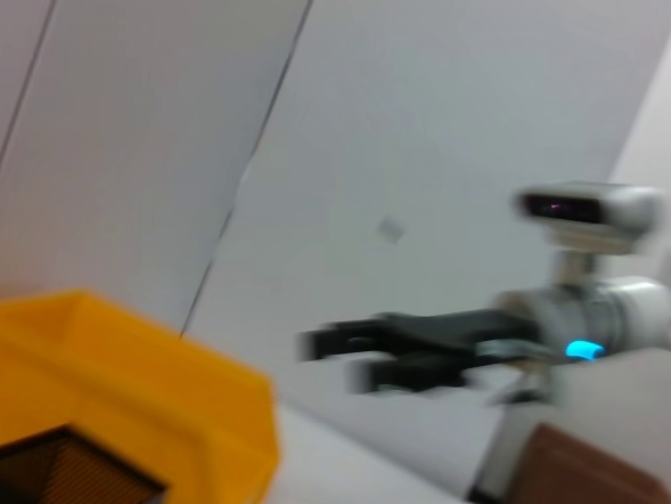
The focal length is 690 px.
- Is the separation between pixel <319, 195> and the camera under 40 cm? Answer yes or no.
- No
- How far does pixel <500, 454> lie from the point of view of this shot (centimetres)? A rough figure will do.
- Approximately 275 cm
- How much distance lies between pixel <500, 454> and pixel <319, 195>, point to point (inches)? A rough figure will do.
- Approximately 87 in
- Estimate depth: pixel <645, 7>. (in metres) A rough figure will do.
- Approximately 0.74 m
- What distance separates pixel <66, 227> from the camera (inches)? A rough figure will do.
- Approximately 23 in
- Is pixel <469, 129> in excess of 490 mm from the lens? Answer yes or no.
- Yes
